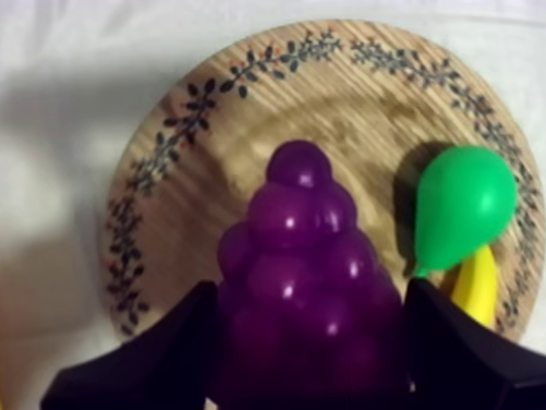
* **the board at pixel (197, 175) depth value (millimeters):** 254
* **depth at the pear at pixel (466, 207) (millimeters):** 228
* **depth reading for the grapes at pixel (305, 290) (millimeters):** 108
